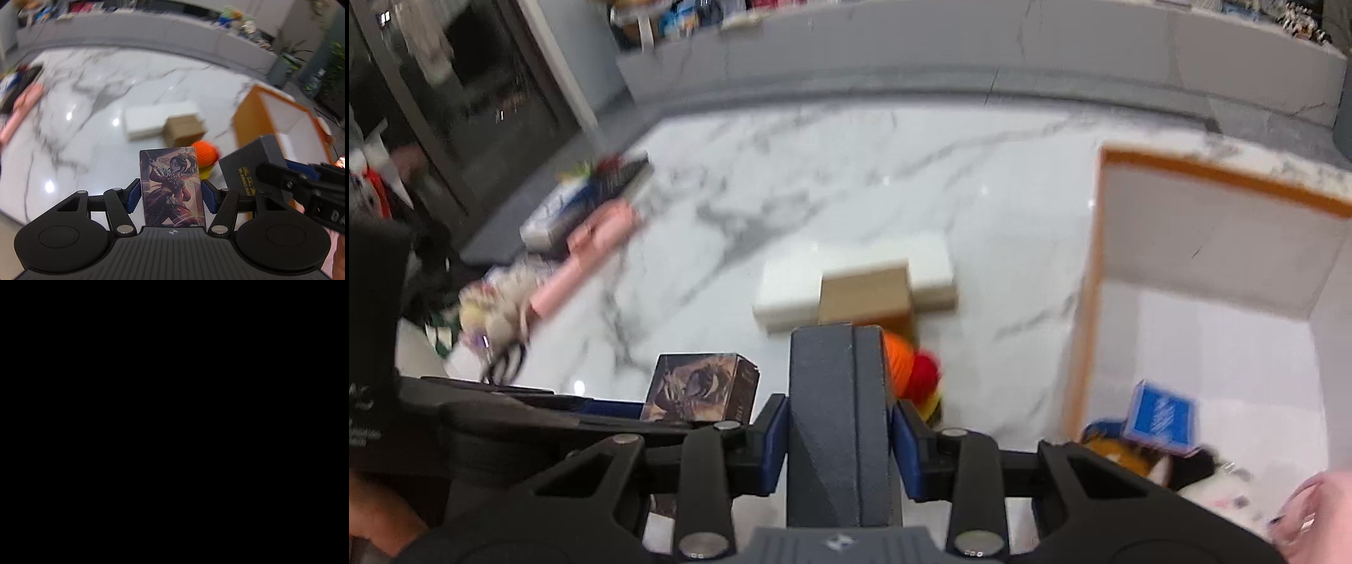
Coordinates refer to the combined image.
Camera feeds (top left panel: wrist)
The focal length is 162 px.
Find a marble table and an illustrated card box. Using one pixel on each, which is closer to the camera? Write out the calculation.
Marble table: pixel (86, 133), depth ≈ 28.7 cm
Illustrated card box: pixel (171, 187), depth ≈ 12.8 cm
Depths: 12.8 < 28.7
Closer to the camera: illustrated card box
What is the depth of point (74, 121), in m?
0.294
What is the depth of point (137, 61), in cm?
45.5
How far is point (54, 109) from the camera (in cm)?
29.9
